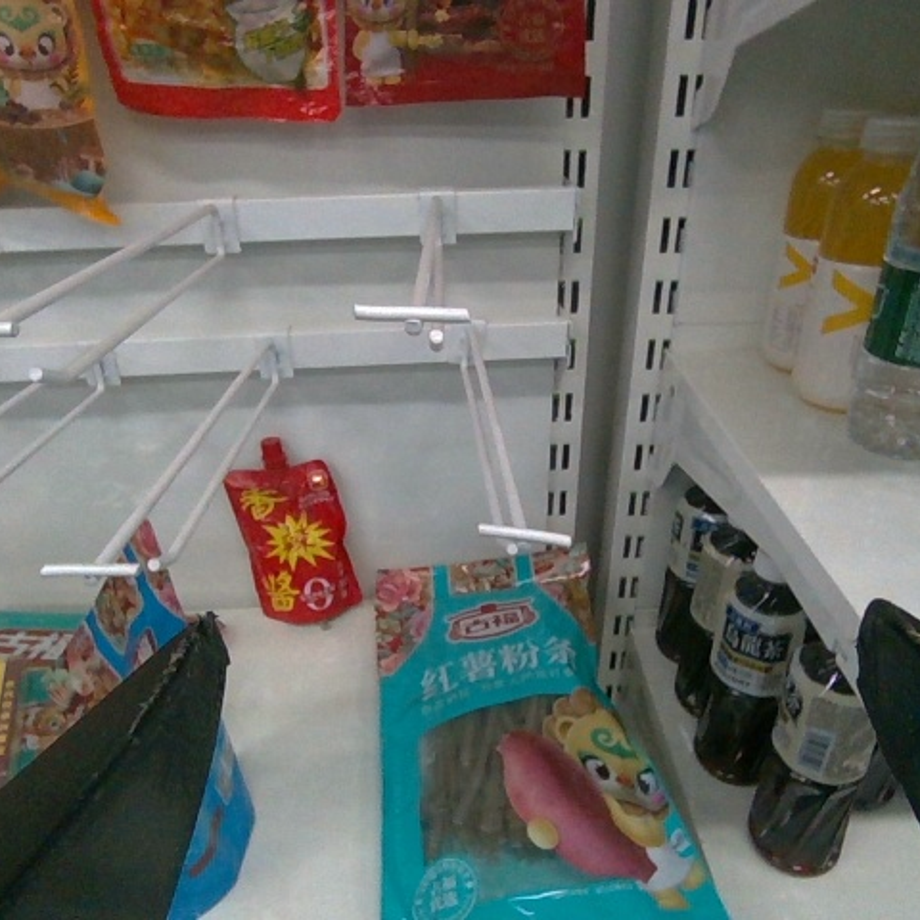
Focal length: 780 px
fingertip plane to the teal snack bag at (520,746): 11.0 in.
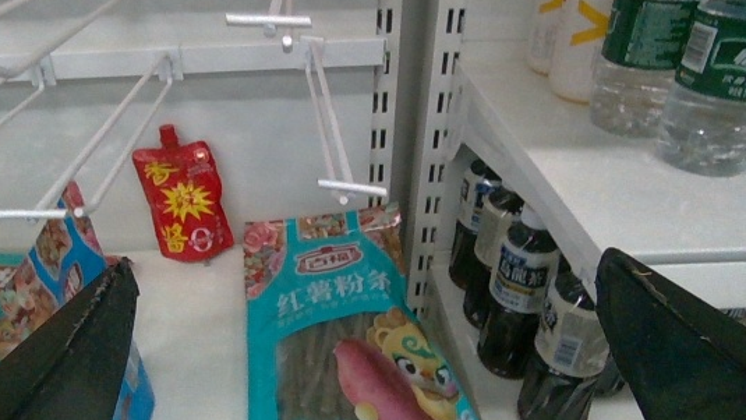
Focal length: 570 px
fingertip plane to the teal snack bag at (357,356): 10.6 in.
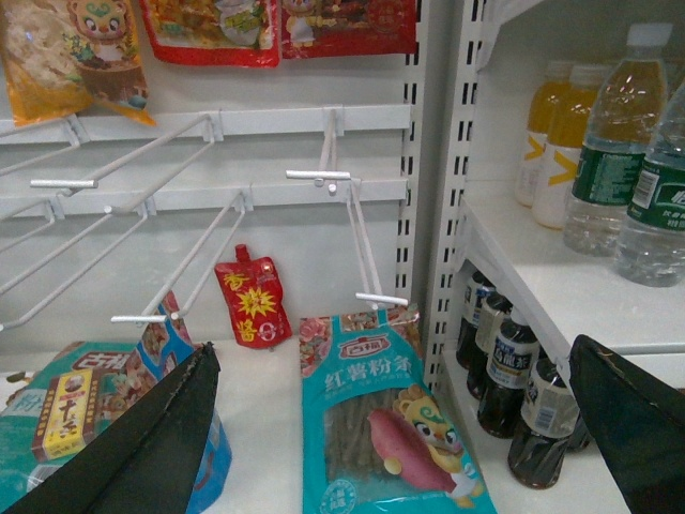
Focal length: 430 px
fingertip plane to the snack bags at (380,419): 10.9 in.
